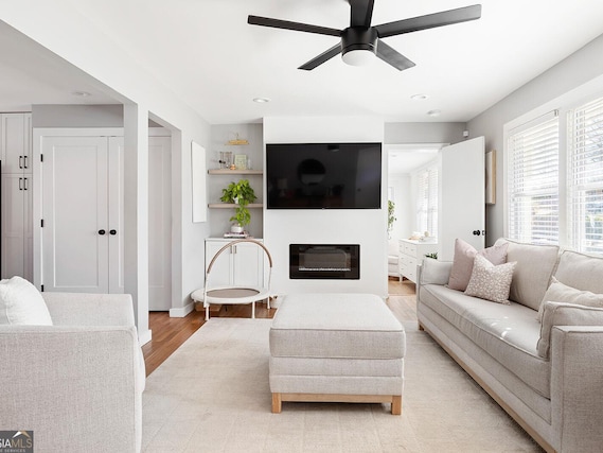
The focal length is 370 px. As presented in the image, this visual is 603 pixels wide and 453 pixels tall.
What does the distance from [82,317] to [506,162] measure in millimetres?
4156

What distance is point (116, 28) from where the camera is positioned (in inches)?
102

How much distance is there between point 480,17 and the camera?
221 centimetres

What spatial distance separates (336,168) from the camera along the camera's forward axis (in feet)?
15.7

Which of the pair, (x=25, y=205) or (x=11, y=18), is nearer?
(x=11, y=18)

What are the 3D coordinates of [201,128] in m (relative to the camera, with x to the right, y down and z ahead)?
(-1.30, -1.28, 4.92)

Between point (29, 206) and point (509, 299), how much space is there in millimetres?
5047

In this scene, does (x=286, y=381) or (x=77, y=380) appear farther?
(x=286, y=381)

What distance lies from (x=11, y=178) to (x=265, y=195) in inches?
115

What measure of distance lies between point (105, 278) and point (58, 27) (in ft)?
9.15

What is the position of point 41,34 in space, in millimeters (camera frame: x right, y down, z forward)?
(-1444, -1067, 2101)

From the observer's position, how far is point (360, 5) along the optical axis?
2.12m

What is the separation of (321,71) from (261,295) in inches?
95.0

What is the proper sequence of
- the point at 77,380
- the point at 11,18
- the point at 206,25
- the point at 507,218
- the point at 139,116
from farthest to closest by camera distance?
the point at 507,218 → the point at 139,116 → the point at 206,25 → the point at 11,18 → the point at 77,380

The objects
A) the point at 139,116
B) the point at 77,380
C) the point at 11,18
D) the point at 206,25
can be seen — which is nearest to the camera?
the point at 77,380

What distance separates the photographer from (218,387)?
2.43 metres

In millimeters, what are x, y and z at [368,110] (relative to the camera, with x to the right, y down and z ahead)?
(821, -1417, 4589)

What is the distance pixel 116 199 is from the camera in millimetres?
4205

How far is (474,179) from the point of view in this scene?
444cm

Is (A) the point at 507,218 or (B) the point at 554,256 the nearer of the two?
(B) the point at 554,256

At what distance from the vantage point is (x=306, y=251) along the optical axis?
493cm

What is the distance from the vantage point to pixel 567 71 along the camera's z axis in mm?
3017

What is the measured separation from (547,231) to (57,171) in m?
5.04
